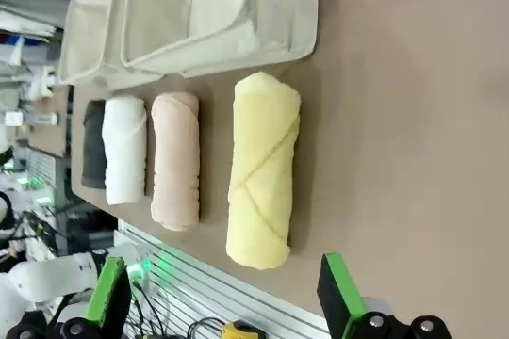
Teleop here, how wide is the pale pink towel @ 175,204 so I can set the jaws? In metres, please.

Around 0.069 metres across.

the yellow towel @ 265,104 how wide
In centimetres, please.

Maybe 6.9 centimetres.

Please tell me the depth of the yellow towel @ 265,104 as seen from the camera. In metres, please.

The yellow towel @ 265,104 sits about 0.363 metres away.

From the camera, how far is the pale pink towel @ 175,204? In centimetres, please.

Roughly 51.4 centimetres from the viewpoint.

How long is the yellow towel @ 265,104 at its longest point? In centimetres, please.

I make the yellow towel @ 265,104 about 22.0 centimetres.

